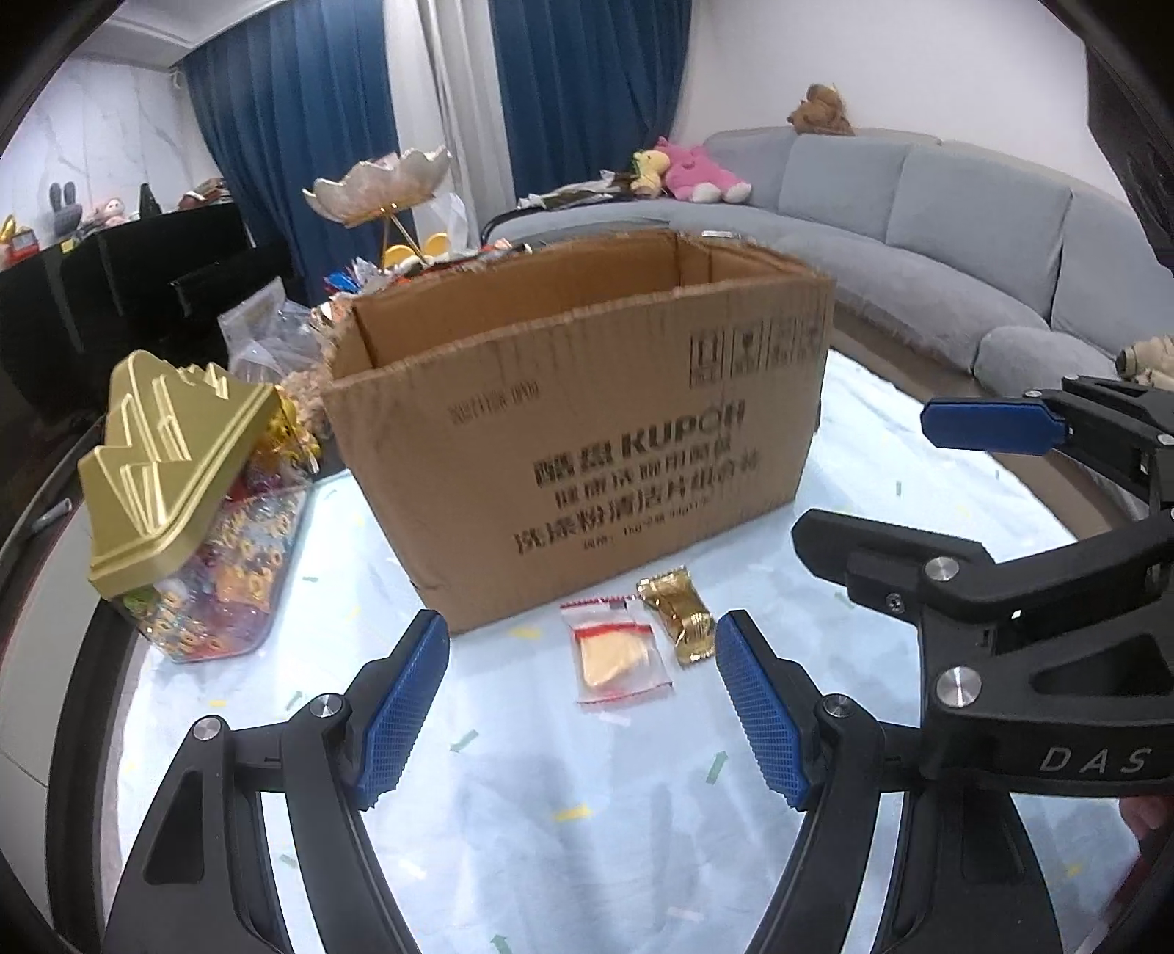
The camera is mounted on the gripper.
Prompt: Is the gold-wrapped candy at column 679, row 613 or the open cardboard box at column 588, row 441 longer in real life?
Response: open cardboard box

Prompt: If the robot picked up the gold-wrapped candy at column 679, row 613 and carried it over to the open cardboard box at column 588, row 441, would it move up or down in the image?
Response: up

